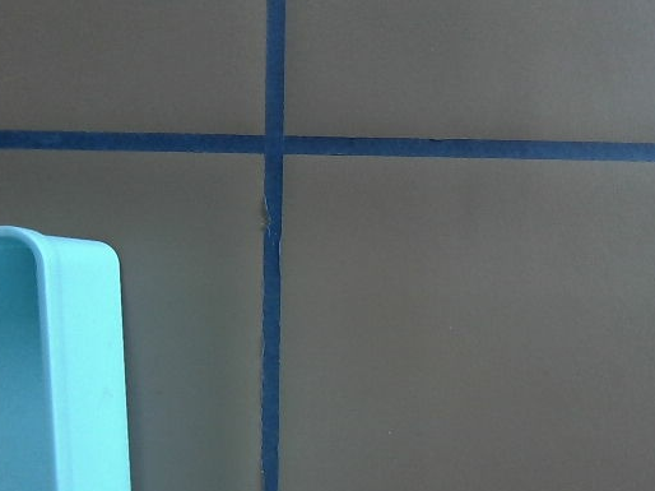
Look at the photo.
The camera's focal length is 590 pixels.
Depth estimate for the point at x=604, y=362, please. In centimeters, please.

About 33.1 centimeters.

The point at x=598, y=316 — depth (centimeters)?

About 33.1 centimeters.

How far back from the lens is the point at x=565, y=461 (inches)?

Looks like 13.1 inches.

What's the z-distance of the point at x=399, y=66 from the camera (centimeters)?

That's 32.9 centimeters.

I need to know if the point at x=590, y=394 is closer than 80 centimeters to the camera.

Yes

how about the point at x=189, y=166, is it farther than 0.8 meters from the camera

No

